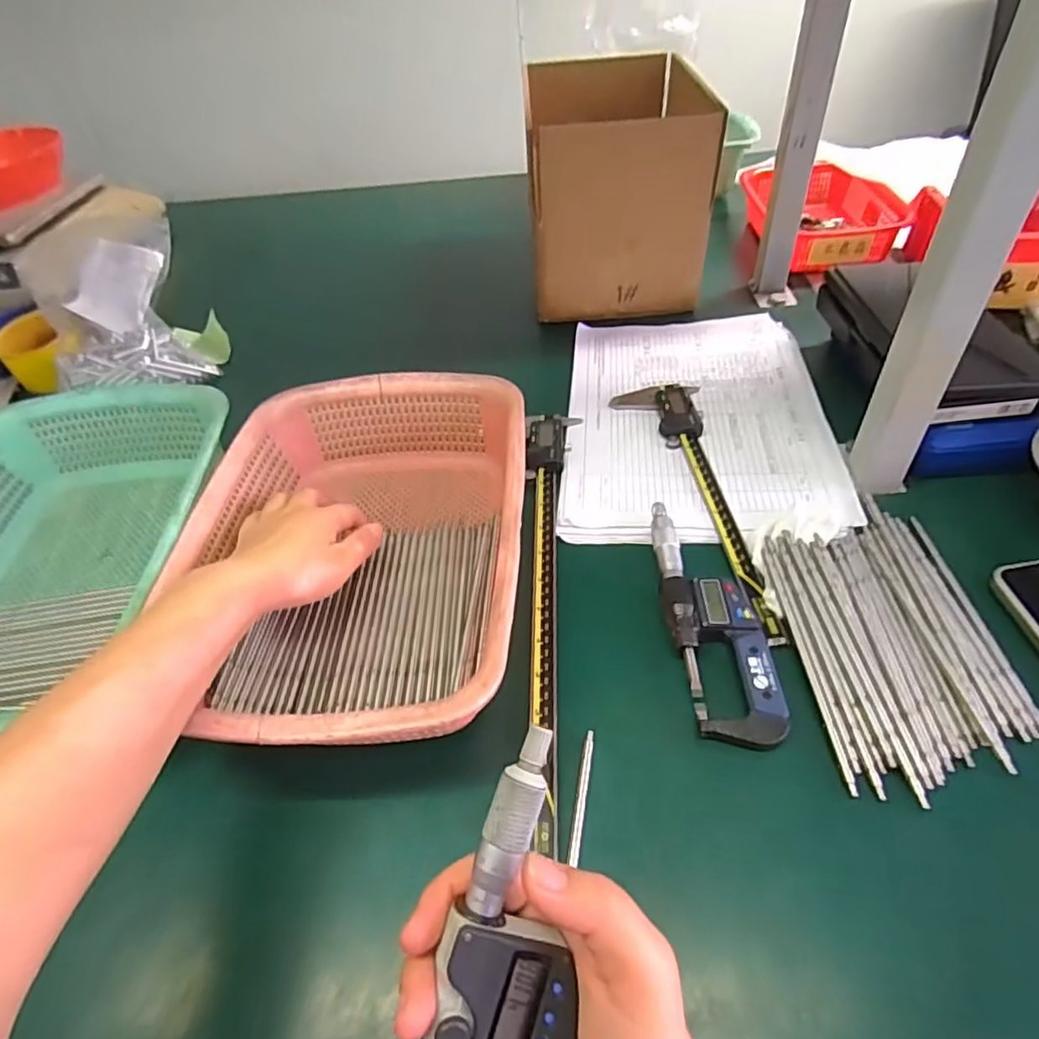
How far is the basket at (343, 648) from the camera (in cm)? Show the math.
Edges: (152, 589), (517, 589)
Physical span ≈ 25.4 cm
Span in pixels = 517 - 152 = 365 px
Focal length ≈ 620 px
Distance = focal length · physical span / span in pixels = 620 · 25.4 / 365 = 43.1 cm
